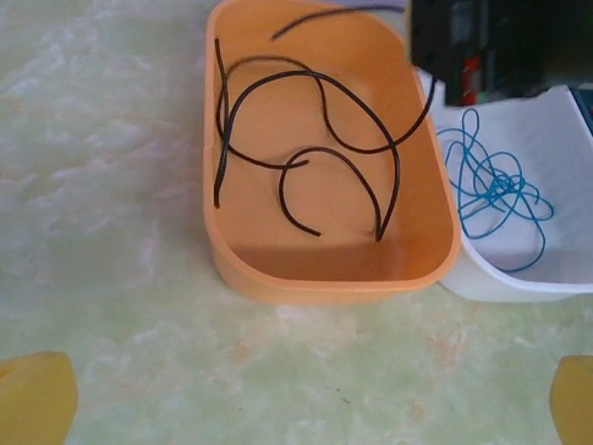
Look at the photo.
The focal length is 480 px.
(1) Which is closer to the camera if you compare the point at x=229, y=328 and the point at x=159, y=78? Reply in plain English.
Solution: The nearer to the camera, of the point at x=229, y=328 and the point at x=159, y=78, is the point at x=229, y=328.
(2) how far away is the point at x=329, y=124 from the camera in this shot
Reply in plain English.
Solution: The camera sees the point at x=329, y=124 at a depth of 0.402 metres.
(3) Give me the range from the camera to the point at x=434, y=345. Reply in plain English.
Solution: Relative to the camera, the point at x=434, y=345 sits at a depth of 0.344 metres.
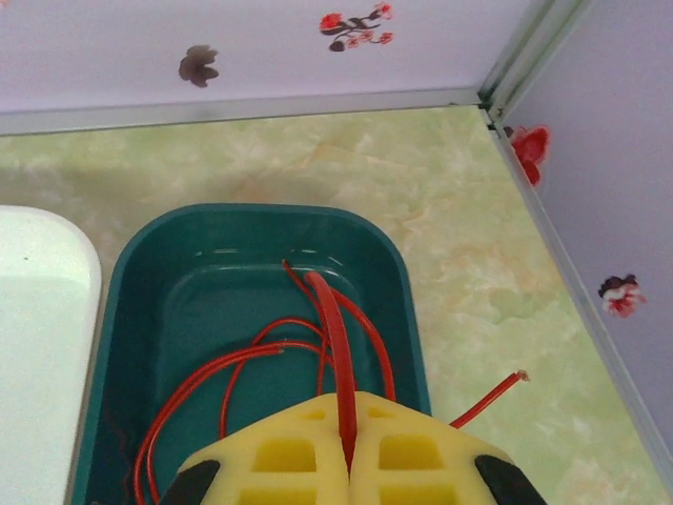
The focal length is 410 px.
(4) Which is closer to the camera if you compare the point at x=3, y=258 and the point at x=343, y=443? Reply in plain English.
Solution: The nearer to the camera, of the point at x=3, y=258 and the point at x=343, y=443, is the point at x=343, y=443.
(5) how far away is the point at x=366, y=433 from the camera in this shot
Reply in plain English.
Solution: The camera sees the point at x=366, y=433 at a depth of 0.071 metres.
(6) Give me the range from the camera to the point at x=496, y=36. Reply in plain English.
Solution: Relative to the camera, the point at x=496, y=36 sits at a depth of 0.397 metres.
